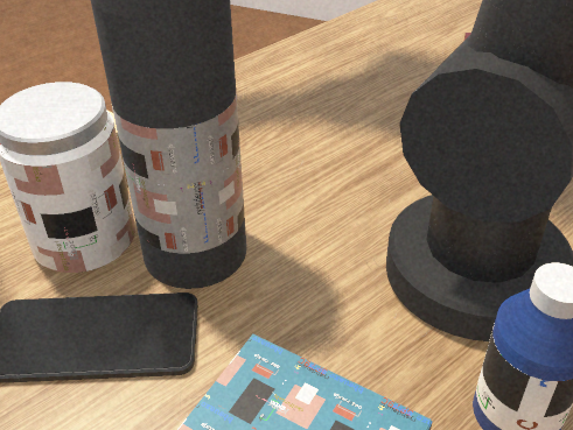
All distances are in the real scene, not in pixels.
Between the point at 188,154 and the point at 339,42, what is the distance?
18.09 inches

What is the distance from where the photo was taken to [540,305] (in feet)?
1.242

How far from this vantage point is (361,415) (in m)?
0.427

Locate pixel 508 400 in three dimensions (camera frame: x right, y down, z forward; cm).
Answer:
(13.3, 11.2, 41.7)

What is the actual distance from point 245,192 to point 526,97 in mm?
315

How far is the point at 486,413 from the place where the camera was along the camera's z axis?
1.449 ft

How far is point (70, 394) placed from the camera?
0.474m

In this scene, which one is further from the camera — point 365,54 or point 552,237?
point 365,54

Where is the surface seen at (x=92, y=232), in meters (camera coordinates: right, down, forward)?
(-0.153, 0.014, 0.533)

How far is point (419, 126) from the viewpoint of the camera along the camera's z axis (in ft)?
1.407

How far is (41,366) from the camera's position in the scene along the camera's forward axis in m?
0.482

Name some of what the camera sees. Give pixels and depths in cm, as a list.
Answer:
- phone [92,338]: 50.0 cm
- jar [65,175]: 49.1 cm
- bottle [537,359]: 38.5 cm

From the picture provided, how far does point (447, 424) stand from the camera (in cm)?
45.5

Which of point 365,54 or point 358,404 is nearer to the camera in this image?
point 358,404

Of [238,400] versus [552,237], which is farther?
[552,237]

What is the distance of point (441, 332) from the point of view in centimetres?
51.2

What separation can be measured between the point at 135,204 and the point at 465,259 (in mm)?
246

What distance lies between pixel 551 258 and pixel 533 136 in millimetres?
164
